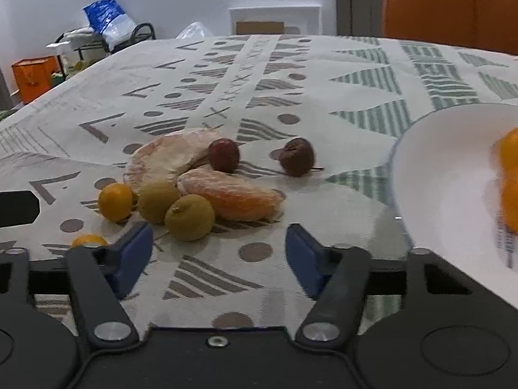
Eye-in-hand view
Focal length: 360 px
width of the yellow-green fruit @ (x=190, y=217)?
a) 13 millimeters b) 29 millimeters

b) 29 millimeters

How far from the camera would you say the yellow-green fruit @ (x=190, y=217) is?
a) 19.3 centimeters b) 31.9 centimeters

a) 19.3 centimeters

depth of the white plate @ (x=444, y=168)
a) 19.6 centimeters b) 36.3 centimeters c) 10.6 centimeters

a) 19.6 centimeters

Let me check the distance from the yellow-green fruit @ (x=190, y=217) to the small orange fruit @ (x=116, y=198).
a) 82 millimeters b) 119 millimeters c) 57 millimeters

c) 57 millimeters

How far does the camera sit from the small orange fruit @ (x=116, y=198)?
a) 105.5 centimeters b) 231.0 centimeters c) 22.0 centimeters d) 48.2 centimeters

c) 22.0 centimeters

